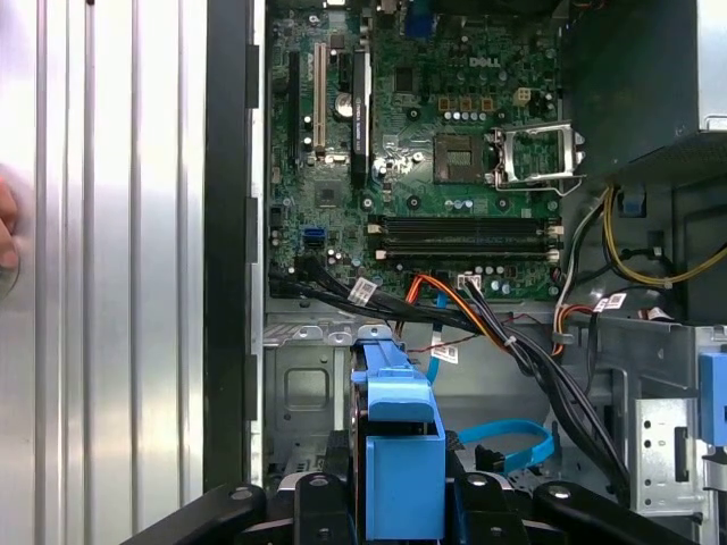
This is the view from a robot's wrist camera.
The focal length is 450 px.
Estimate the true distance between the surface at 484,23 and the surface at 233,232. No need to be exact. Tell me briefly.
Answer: Roughly 0.31 metres.
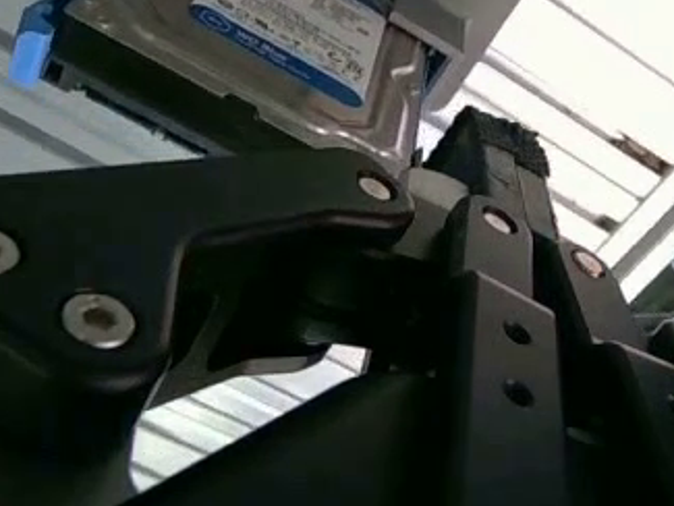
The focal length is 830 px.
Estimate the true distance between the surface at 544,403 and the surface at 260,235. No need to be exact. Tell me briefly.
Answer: Roughly 0.04 metres.
